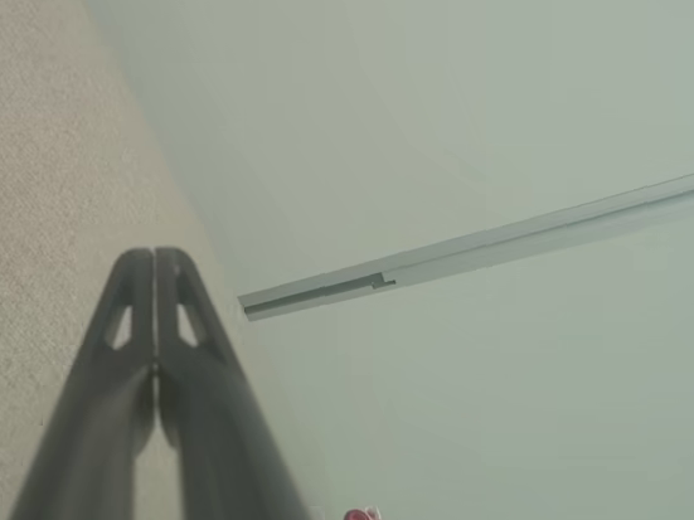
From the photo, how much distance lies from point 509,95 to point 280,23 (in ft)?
0.991

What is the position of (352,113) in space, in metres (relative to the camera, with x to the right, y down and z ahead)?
(0.005, -0.191, 0.824)

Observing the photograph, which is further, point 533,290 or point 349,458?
point 349,458

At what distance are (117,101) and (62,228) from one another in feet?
0.504

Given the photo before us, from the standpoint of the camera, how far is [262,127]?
81.7 cm

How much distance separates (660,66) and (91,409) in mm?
899

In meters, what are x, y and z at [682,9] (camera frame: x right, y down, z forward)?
(0.364, -0.282, 0.787)

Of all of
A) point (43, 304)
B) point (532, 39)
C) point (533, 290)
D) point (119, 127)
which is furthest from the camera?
point (533, 290)

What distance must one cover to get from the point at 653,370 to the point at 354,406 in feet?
1.559

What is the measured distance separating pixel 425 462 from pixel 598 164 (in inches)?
26.10

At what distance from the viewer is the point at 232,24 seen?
72.4cm

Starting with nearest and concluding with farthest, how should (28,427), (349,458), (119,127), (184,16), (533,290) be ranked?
1. (28,427)
2. (119,127)
3. (184,16)
4. (533,290)
5. (349,458)

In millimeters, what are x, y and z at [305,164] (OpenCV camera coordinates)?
(-57, -133, 862)

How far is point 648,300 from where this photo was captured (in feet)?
3.533

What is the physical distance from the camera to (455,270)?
101.6cm

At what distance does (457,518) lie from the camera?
1411 millimetres

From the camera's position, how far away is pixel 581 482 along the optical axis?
1344mm

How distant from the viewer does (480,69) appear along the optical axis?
0.812 m

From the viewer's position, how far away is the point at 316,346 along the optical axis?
1.088m

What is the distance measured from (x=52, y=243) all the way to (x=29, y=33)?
122 millimetres

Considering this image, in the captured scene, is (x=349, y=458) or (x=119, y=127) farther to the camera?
(x=349, y=458)

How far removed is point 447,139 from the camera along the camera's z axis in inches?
34.31
